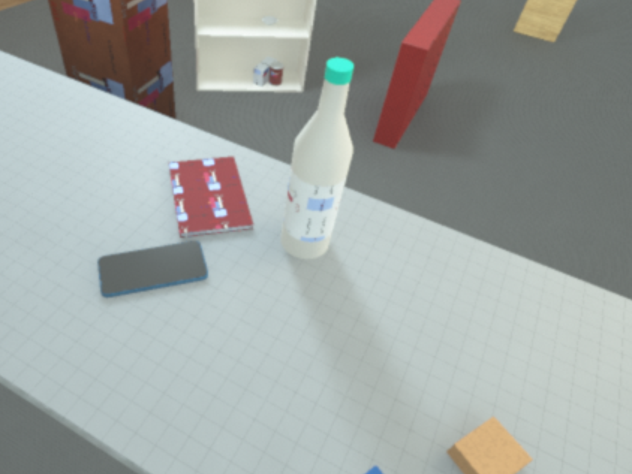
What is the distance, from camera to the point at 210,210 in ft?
2.589

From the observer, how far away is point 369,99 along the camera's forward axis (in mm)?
2777

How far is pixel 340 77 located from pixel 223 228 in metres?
0.312

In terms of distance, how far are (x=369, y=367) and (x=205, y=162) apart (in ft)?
1.474

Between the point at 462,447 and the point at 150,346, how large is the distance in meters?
0.391

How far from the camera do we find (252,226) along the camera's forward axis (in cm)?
78.8

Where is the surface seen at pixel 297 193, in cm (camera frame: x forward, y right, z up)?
(67.8, -2.7, 5.9)

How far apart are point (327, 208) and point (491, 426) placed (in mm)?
330

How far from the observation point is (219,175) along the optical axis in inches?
33.32

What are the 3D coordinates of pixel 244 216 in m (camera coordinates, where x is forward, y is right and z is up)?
(0.792, -0.116, 0.034)

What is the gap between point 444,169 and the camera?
2451 mm

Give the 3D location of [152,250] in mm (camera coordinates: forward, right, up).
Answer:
(720, -246, -20)

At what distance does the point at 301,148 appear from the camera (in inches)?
24.92

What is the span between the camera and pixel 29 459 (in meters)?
1.306

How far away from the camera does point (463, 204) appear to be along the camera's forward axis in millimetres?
2305

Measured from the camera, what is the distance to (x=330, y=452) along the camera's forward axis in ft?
1.898

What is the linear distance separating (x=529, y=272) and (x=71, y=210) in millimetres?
727
